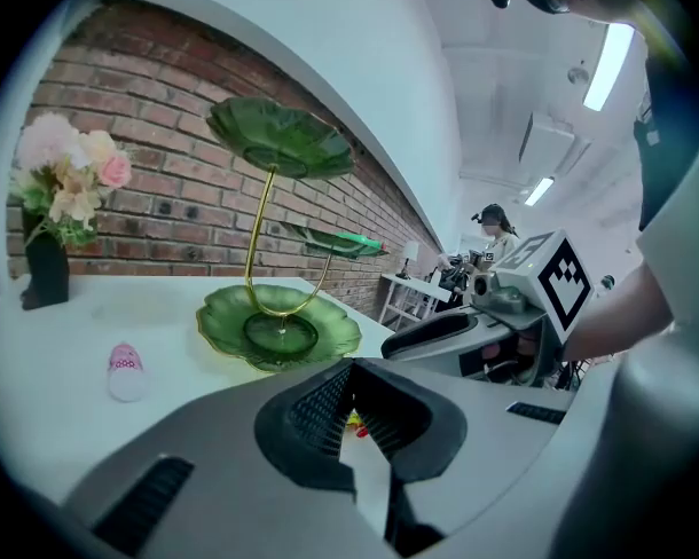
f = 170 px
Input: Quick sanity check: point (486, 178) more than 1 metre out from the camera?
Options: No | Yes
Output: Yes
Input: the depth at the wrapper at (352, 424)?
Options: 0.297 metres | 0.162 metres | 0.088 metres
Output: 0.162 metres
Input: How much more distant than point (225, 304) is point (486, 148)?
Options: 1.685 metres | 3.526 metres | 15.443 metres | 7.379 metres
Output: 1.685 metres
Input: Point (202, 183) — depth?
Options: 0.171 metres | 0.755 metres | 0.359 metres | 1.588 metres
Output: 0.359 metres
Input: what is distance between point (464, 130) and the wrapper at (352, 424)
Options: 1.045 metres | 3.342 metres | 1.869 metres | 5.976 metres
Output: 3.342 metres
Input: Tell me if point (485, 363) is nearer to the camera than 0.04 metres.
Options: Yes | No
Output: No
